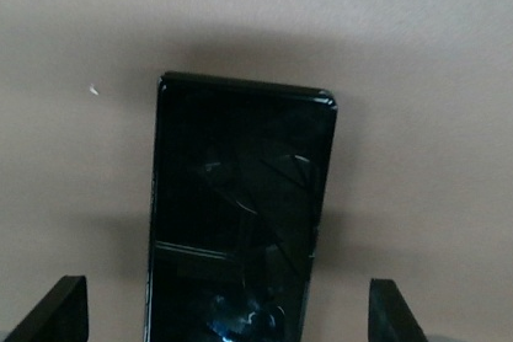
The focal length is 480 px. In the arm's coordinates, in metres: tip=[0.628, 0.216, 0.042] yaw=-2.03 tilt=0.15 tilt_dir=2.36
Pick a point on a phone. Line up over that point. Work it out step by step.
Phone: pixel (238, 225)
Spot straight below the gripper: (236, 251)
Error right in the picture ≈ 0.001 m
Error up in the picture ≈ 0.012 m
Picture right, in the arm's axes = (cos(yaw), sin(yaw)) = (cos(-2.03), sin(-2.03)) = (-0.443, -0.896)
Picture up, in the arm's axes = (-sin(yaw), cos(yaw)) = (0.896, -0.443)
Move = error right × picture right + error up × picture up = 0.001 × (-0.443, -0.896) + 0.012 × (0.896, -0.443) = (0.010, -0.006) m
New position = tip + move = (0.628, 0.216) + (0.010, -0.006) = (0.638, 0.210) m
Length of the move = √(0.010² + (-0.006)²) = 0.012 m
Already lined up (within 0.02 m)? 0.012 < 0.02, so yes
